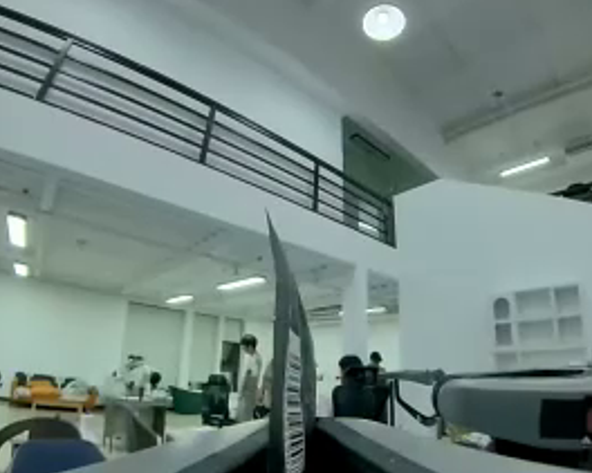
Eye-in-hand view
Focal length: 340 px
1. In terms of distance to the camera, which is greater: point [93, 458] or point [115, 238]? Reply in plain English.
In this photo, of point [93, 458] and point [115, 238], the more distant one is point [115, 238].
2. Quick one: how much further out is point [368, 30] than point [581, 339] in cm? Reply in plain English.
Compared with point [581, 339], point [368, 30] is farther from the lens by 159 centimeters.
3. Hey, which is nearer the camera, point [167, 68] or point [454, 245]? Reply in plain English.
Of point [167, 68] and point [454, 245], the one in front from the camera's view is point [167, 68].
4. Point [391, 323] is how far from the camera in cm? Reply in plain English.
The range from the camera to point [391, 323] is 756 centimeters.
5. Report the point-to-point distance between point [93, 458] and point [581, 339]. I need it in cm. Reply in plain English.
The actual distance between point [93, 458] and point [581, 339] is close to 433 centimeters.
